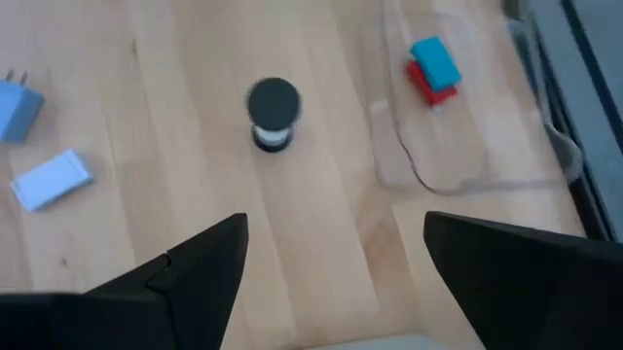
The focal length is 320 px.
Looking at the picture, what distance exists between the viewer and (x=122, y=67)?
34.8 cm

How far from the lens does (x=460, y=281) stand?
0.287 ft

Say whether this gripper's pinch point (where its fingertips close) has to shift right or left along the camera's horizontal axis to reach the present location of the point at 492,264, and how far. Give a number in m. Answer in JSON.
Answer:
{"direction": "right", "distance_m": 0.032}

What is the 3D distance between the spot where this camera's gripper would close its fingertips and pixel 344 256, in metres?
0.258

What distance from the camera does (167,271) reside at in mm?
65

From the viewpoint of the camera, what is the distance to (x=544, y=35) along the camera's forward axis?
16.42 inches

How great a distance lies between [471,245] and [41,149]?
0.404m

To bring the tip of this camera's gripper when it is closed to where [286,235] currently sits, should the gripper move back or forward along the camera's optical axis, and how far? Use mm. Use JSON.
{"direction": "forward", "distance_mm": 239}

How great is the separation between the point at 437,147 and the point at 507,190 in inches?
4.16

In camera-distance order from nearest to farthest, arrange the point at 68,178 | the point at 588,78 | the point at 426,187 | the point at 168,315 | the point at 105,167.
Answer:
the point at 168,315
the point at 68,178
the point at 105,167
the point at 426,187
the point at 588,78

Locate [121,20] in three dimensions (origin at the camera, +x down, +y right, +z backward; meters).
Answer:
(-0.172, -0.214, -0.355)

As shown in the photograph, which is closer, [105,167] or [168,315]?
[168,315]

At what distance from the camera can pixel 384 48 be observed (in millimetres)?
398

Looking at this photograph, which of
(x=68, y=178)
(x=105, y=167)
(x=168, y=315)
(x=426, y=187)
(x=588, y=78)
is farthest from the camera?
(x=588, y=78)

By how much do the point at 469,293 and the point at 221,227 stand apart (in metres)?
0.071

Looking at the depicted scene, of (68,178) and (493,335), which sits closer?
(493,335)

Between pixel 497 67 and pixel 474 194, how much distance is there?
0.177m

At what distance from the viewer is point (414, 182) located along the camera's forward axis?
1.242ft

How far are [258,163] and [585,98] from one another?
43.4cm

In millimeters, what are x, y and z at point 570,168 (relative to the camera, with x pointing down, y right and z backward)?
(-5, 336, -403)

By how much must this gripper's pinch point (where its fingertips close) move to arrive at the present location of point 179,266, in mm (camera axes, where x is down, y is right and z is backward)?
(2, -38, 42)

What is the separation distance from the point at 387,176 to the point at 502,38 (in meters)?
0.258

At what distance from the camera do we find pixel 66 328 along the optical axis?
0.123ft

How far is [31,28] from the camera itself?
0.340 metres

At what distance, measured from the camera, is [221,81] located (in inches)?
14.25

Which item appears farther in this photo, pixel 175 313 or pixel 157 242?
pixel 157 242

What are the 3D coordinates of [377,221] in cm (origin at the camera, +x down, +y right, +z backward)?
(5.6, 7.8, -36.5)
